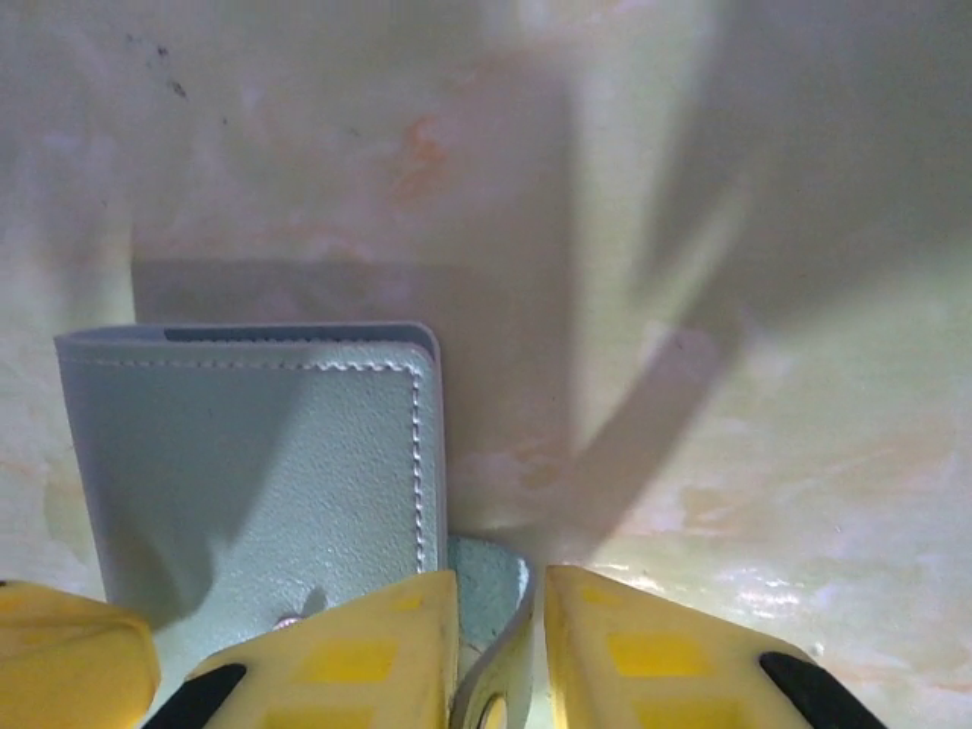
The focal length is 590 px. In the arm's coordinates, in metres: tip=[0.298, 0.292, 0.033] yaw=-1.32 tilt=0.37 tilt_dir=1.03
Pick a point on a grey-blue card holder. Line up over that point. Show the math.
Grey-blue card holder: pixel (261, 463)
Where the gripper would land: (528, 540)
Error right in the image ≈ -0.044 m
Error up in the image ≈ 0.018 m
Image right, in the arm's axes = (cos(yaw), sin(yaw)) = (cos(-1.32), sin(-1.32)) = (0.248, -0.969)
Image up, in the arm's axes = (-sin(yaw), cos(yaw)) = (0.969, 0.248)
Move = error right · image right + error up · image up = -0.044 · (0.248, -0.969) + 0.018 · (0.969, 0.248) = (0.007, 0.047) m
Goal = tip + move = (0.298, 0.292) + (0.007, 0.047) = (0.305, 0.339) m
Length of the move = √(0.007² + 0.047²) = 0.048 m
Lined up before the move (within 0.02 m)? 0.048 ≥ 0.02, so no
